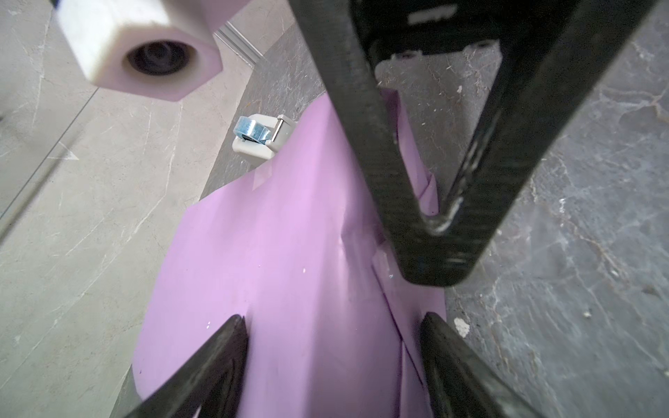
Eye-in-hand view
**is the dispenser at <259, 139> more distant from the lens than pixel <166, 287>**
Yep

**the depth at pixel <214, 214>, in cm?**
17.0 centimeters

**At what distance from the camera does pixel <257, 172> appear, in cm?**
15.1 centimeters

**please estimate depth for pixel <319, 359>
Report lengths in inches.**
2.5 inches

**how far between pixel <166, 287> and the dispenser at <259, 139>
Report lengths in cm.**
17.1 centimeters

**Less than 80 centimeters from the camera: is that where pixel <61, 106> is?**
Yep

